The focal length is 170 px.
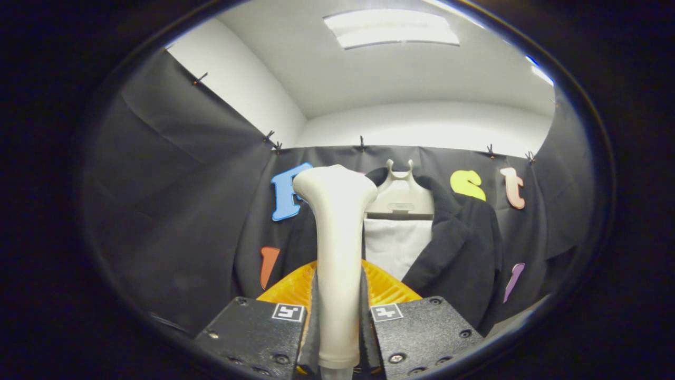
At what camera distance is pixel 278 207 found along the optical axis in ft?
2.611

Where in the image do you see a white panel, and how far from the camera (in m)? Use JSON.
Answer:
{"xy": [393, 245], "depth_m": 0.231}

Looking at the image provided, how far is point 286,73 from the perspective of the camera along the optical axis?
1.328 m

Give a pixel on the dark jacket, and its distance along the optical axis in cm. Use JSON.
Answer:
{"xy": [459, 248], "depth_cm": 18.0}

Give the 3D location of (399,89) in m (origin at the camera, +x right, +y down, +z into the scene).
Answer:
(0.621, -1.271, 1.429)

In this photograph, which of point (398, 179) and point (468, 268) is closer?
point (468, 268)

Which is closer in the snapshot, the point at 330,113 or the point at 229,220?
the point at 229,220

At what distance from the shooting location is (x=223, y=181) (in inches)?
26.19

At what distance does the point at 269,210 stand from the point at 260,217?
6.6cm

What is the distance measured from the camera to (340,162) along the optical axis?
98.0 centimetres

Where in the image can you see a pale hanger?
(400,198)

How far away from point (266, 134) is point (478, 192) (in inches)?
54.34

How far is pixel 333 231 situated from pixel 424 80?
1952 mm

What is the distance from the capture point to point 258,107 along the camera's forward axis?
1.262 m

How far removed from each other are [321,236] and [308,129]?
2033 mm

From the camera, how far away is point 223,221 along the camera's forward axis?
24.42 inches

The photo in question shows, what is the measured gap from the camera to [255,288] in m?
0.571

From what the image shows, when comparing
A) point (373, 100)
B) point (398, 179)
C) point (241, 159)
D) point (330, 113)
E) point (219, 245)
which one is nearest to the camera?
point (398, 179)

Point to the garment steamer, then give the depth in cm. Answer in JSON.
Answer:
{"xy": [337, 253], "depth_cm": 11.2}

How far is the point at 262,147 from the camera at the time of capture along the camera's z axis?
3.168 ft

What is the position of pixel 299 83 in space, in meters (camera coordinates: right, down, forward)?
(-0.486, -1.402, 1.488)
